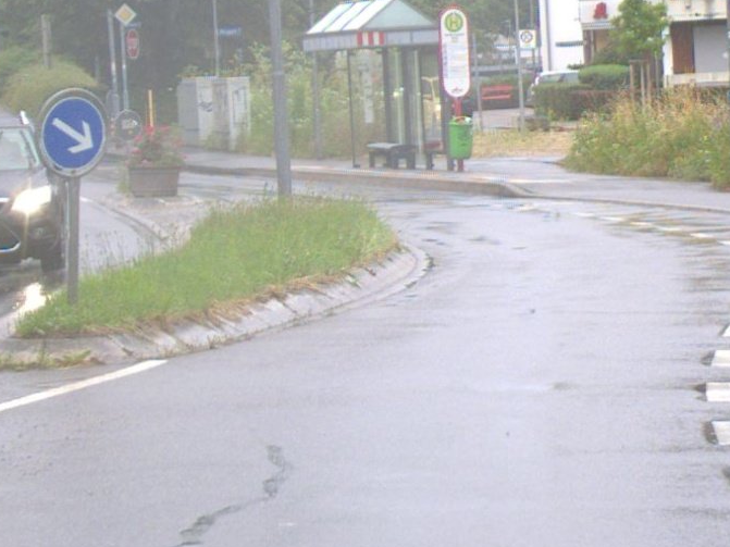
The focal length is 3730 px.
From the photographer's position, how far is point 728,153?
187 ft

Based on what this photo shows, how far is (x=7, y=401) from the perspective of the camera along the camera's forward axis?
1895 centimetres

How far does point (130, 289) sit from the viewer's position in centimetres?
2230

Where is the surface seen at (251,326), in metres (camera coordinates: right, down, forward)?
(-0.70, 0.33, 23.07)

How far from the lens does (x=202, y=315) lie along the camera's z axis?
22.1 m

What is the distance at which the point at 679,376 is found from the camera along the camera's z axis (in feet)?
65.7

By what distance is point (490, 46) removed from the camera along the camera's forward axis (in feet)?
214

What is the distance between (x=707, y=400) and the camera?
18.2 metres

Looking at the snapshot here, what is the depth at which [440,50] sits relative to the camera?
2764 inches

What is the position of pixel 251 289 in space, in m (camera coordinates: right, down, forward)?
(-0.72, 0.10, 23.72)

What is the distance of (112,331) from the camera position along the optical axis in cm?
2109
